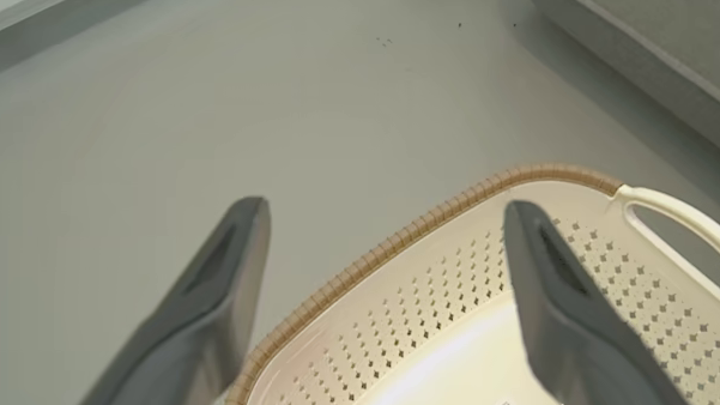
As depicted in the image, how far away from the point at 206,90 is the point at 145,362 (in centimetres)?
61.6

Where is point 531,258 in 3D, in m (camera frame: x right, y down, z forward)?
(0.028, 0.009, 0.095)

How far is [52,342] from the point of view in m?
0.515

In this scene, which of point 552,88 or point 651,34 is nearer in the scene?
point 651,34

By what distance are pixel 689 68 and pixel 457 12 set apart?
0.973 ft

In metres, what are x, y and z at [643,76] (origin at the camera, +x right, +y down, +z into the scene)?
(0.257, -0.114, 0.522)

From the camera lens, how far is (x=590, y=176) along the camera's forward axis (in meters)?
0.374

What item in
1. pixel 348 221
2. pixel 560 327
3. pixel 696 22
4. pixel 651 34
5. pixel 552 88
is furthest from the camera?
pixel 552 88

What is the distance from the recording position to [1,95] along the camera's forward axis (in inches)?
26.79

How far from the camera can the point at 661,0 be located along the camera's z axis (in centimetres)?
44.7

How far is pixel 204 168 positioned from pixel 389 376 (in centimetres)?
28.9

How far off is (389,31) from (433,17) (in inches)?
2.16

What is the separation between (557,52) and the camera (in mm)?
644

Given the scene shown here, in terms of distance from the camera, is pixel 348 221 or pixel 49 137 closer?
pixel 348 221

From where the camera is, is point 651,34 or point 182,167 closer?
point 651,34

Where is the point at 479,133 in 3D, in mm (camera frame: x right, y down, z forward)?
(123, -70, 593)

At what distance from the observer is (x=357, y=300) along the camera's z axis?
1.219 feet

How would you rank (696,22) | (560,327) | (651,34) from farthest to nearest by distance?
(651,34) > (696,22) > (560,327)

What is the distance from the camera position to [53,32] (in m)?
0.728

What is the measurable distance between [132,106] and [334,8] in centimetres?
26.3

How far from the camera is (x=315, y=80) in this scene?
650mm

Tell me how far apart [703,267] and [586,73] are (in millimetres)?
243

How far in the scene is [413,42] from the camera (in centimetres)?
66.8
